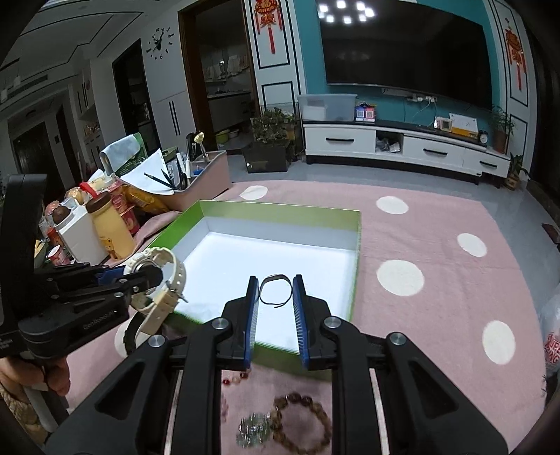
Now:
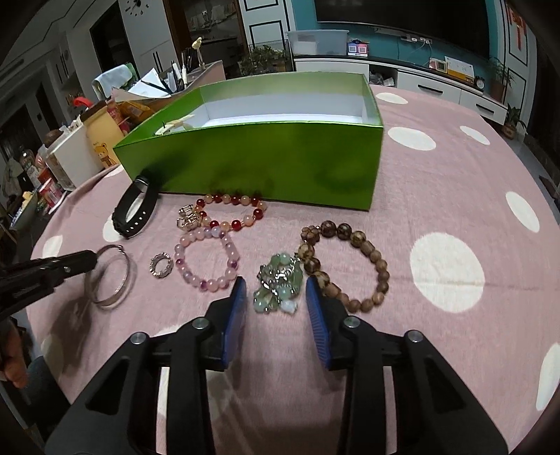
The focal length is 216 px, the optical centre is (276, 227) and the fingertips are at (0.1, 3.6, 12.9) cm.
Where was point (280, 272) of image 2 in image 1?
[254, 428]
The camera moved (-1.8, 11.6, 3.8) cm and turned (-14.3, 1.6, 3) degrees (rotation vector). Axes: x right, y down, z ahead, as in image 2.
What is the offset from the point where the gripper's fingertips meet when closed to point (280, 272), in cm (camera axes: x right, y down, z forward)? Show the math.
Match in image 1: (254, 428)
Lens distortion: too large to triangulate
Depth ~ 13.3 cm
Right of the camera = (x - centre x) * depth / focal length = (280 - 276) * 13.3 / 216 = 0.2 cm
Down from the camera = (y - centre y) * depth / focal length = (272 - 227) * 13.3 / 216 = 2.8 cm
Offset = (right, down, depth) - fingertips = (0.2, 2.8, 13.3) - (0.1, 3.6, 12.9) = (0.1, -0.8, 0.4) cm
Between the fingers? maybe
